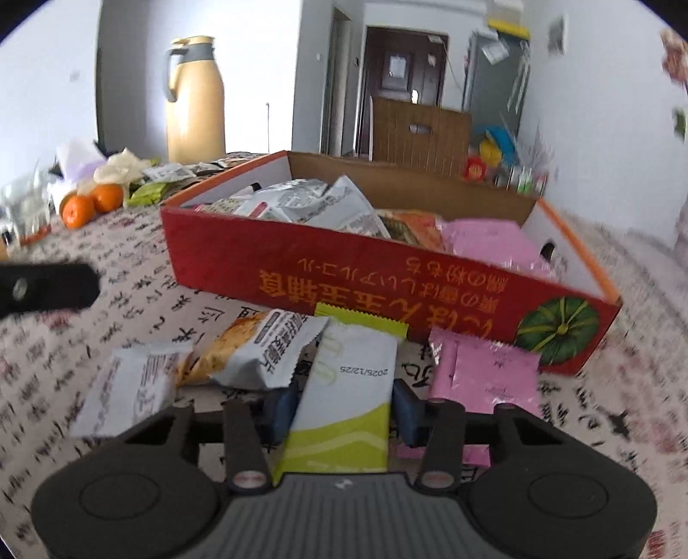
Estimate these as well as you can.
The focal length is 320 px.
### Point to a green packet, then give the depth in mm.
344,399, 124 mm

### From the camera, how far is the tabletop at 141,301? [mm] Reply in plain English.
About 222 mm.

### Locate the box and estimate the distance from the camera (mm).
387,284, 185 mm

